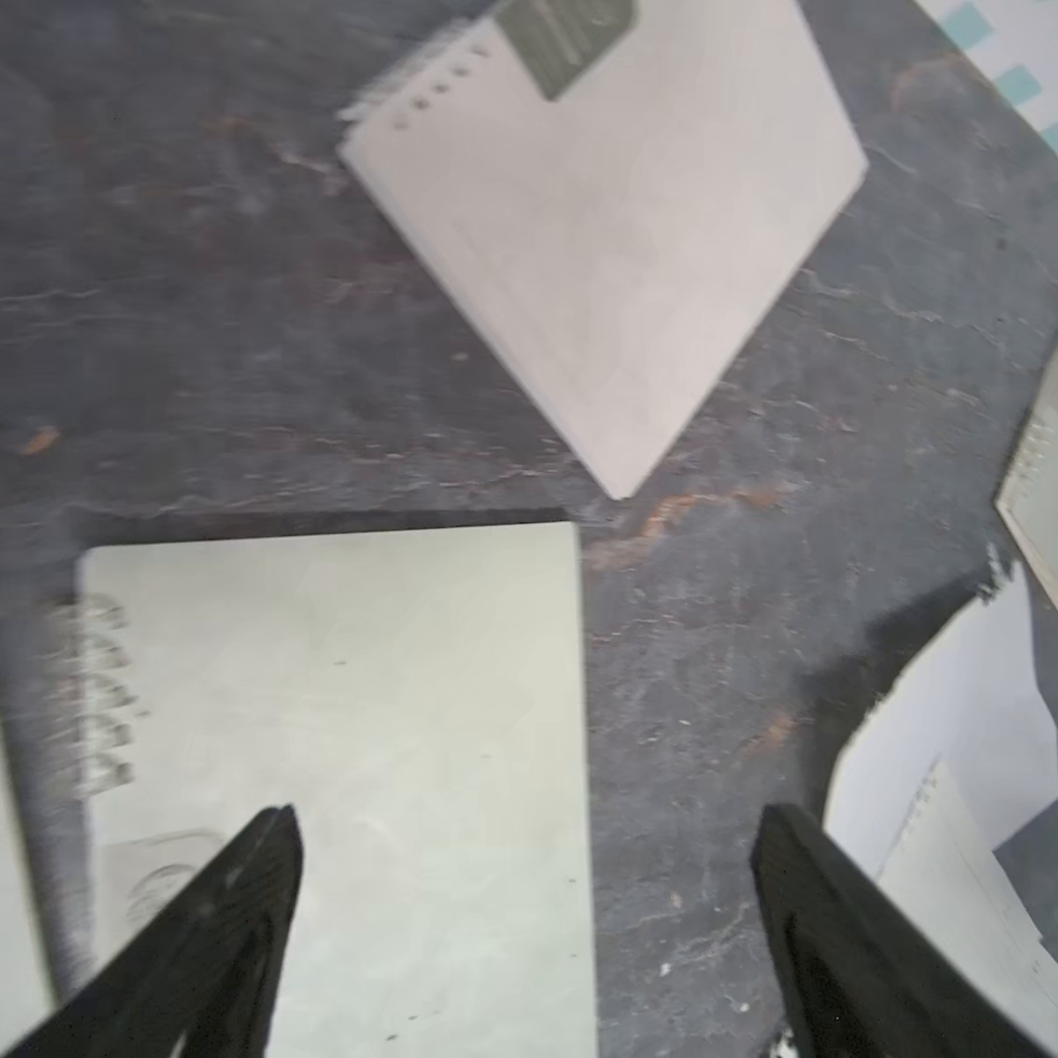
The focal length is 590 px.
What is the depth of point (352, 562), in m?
0.19
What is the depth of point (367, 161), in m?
0.19
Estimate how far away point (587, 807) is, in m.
0.22
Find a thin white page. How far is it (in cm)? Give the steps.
Location: (351, 677)
Edges: (89, 808), (586, 790)
Span in pixels = sqrt((586 - 89)**2 + (808 - 790)**2) = 497 px
Actual span ~ 15.6 cm
Distance from the camera = focal length * actual span / span in pixels = 590 * 15.6 / 497 = 18.5 cm
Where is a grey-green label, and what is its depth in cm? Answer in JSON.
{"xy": [562, 34], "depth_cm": 21.8}
